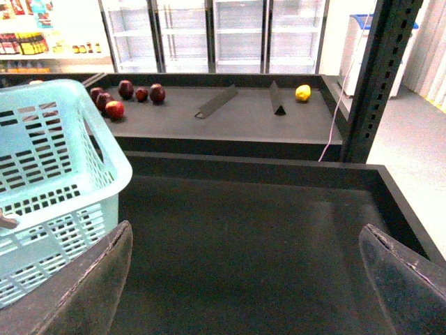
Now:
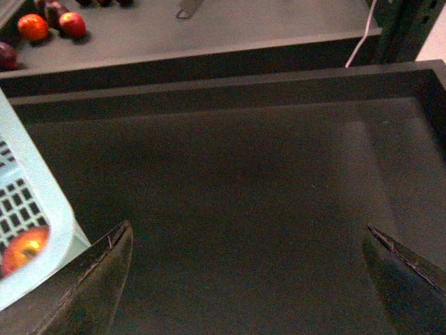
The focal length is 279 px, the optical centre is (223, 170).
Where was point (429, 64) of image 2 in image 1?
[375, 167]
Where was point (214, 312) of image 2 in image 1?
[193, 326]
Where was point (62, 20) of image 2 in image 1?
[108, 105]
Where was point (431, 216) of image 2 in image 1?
hidden
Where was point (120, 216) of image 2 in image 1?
hidden
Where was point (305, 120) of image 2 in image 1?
[284, 195]
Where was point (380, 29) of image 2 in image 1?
[341, 141]
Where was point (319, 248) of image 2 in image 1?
[286, 286]
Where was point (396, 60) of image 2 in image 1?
[352, 161]
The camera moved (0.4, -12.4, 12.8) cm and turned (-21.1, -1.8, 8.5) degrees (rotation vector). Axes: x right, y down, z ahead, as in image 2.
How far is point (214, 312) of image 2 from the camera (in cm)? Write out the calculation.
Same point in image 1: (193, 326)
Lens distortion: small
With the camera's turn undone = (193, 326) rotated by (21.1, 1.8, -8.5) degrees = (218, 212)
Parallax in y = 212 - 312 = -100 px
Pixels from centre = 212 - 170 = 42 px
Depth = (focal length * move down - pixels from centre * move ahead) / parallax = (279 * (-12.4) - 42 * 12.8) / (-100) = (-3459.6 - 537.6) / (-100) = -3997.2 / (-100) = 40.0 cm
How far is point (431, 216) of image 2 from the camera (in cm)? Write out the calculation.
Same point in image 1: hidden, so can't triangulate
Depth: about 43.3 cm
